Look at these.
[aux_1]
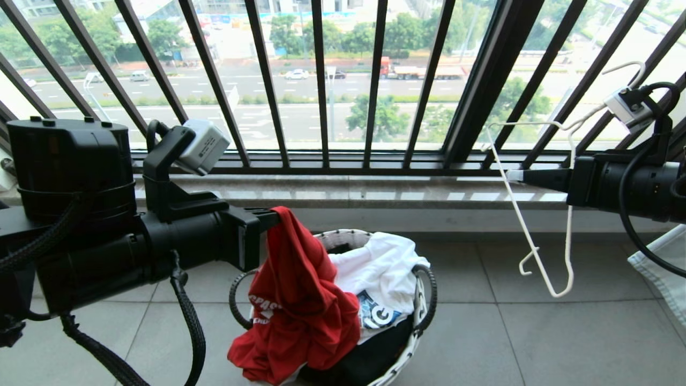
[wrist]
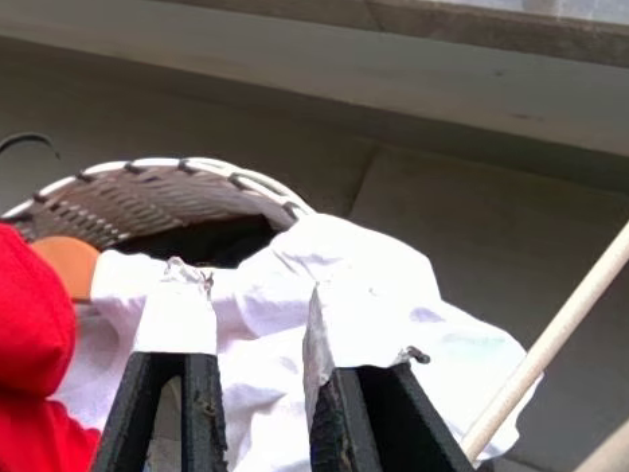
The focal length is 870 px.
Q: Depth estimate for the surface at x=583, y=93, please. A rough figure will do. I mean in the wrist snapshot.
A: That's 64 cm.
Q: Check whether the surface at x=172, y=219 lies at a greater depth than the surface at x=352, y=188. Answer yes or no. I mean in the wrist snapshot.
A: no
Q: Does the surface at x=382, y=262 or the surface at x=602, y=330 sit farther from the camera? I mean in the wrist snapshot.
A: It would be the surface at x=602, y=330.
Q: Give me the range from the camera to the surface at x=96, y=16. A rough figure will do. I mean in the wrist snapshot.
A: Approximately 83 cm.
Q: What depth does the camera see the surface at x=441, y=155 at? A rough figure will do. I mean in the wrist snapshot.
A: 84 cm from the camera.
